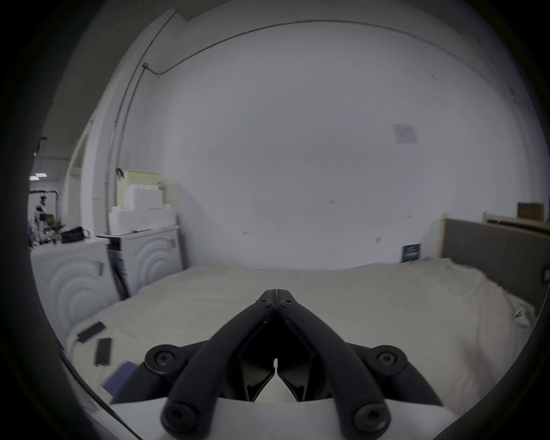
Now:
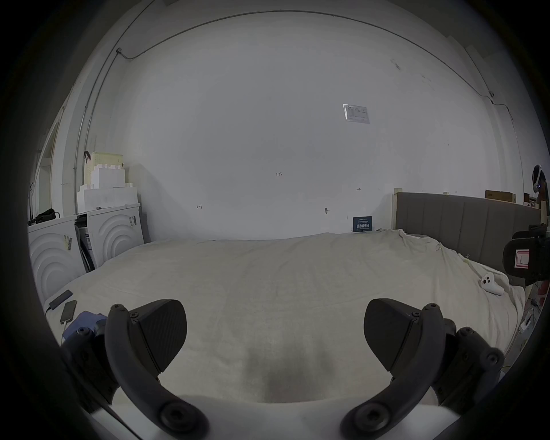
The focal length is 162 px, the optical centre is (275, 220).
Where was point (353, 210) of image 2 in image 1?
[402, 238]
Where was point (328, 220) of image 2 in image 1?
[378, 249]
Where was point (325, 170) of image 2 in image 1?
[377, 197]
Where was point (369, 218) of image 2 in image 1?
[418, 246]
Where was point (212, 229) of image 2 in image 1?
[258, 257]
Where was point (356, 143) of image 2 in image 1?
[406, 167]
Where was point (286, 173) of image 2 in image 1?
[338, 201]
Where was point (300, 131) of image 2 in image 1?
[351, 155]
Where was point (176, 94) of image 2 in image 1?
[213, 111]
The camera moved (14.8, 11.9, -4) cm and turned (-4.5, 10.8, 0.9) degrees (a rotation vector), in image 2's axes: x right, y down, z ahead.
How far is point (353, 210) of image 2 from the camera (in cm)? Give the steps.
Same point in image 1: (402, 238)
Lens distortion: too large to triangulate
Depth by eye ≈ 116.2 cm
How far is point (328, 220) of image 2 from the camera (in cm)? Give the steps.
Same point in image 1: (378, 249)
Lens distortion: too large to triangulate
Depth by eye ≈ 118.0 cm
